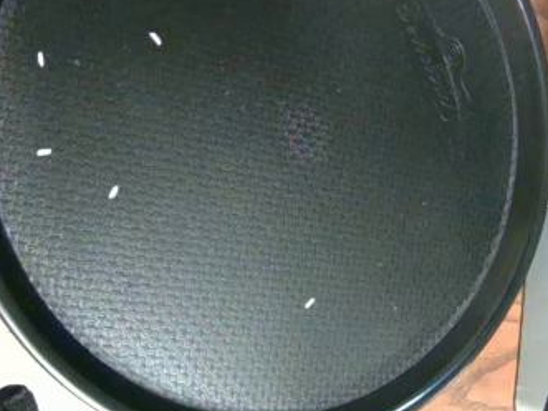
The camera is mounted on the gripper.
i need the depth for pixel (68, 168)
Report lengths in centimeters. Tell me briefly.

The depth of pixel (68, 168) is 26.5 cm.

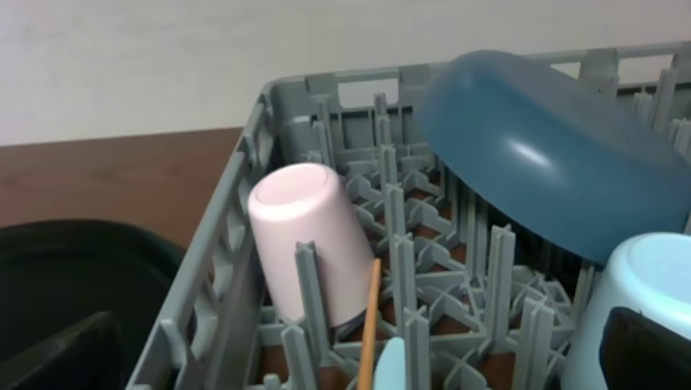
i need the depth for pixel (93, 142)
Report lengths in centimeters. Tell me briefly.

The depth of pixel (93, 142) is 63.6 cm.

